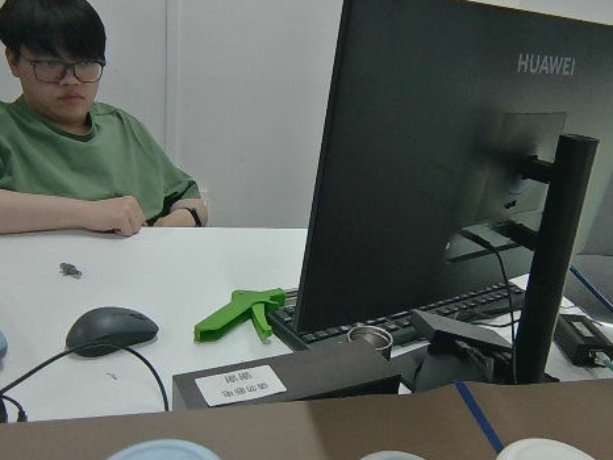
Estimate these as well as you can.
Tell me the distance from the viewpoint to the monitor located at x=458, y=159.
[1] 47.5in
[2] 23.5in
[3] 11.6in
[2]

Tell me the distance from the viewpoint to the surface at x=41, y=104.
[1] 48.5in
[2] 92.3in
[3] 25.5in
[1]

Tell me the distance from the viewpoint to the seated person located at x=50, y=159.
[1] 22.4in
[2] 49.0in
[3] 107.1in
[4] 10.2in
[2]

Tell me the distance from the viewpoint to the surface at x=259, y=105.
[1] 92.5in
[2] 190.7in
[1]

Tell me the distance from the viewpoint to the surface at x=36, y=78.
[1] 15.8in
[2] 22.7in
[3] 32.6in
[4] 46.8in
[4]

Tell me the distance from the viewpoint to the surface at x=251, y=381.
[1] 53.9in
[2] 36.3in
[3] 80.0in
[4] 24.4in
[4]

